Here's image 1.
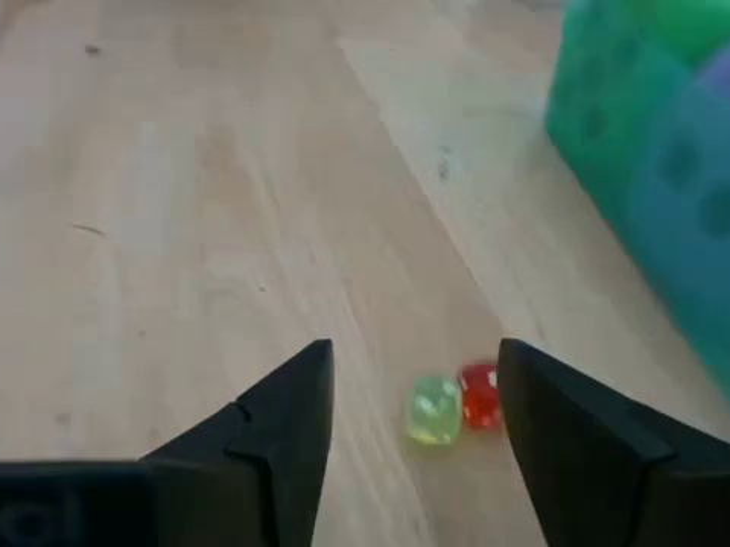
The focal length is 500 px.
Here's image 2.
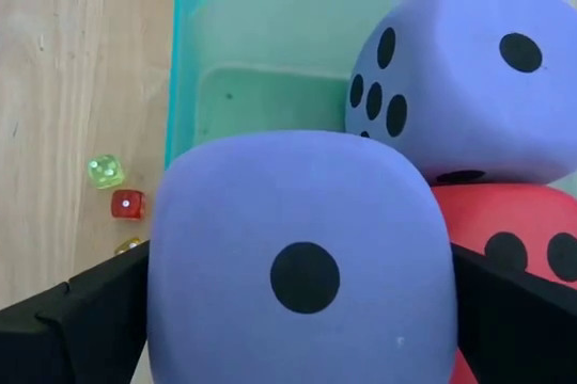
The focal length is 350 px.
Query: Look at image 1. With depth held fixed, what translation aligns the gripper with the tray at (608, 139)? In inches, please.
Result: To center the tray at (608, 139) on the tool axis, the gripper moves 3.6in to the right and 1.5in up.
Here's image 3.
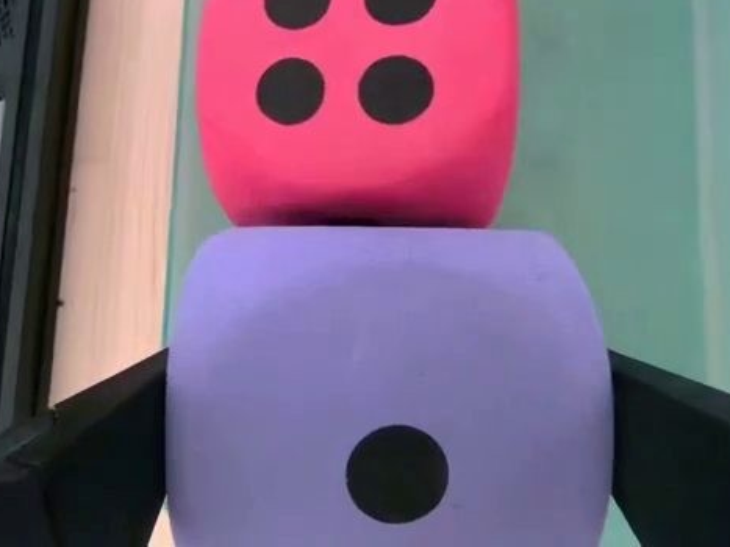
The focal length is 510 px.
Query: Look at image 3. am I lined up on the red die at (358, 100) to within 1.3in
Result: No
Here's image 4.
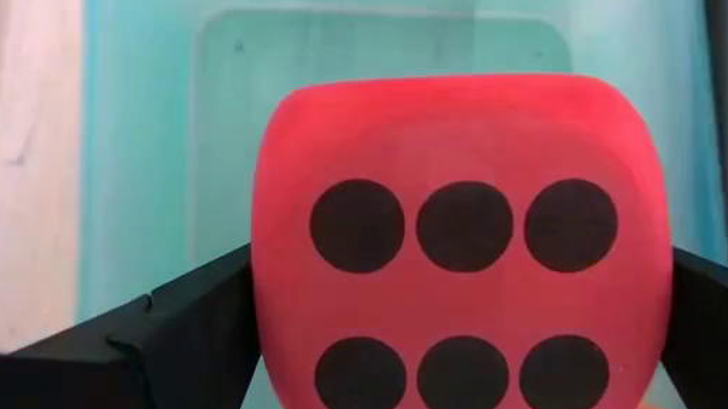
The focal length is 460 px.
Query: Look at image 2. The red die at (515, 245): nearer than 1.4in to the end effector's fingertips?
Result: No
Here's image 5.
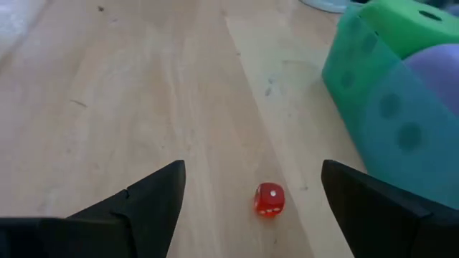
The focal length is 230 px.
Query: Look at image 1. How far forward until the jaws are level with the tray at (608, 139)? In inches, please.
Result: Counting only the direction the gripper points, the tray at (608, 139) is ahead of the jaw tips by 4.7in.
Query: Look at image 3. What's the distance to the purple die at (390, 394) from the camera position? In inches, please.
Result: Measured from the camera, the purple die at (390, 394) is 3.0in away.
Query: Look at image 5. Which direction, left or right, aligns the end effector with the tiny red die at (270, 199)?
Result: The tiny red die at (270, 199) lies to the gripper's right.
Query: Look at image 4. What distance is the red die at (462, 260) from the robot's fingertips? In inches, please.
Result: The red die at (462, 260) lies roughly 1.2in from the fingertips.
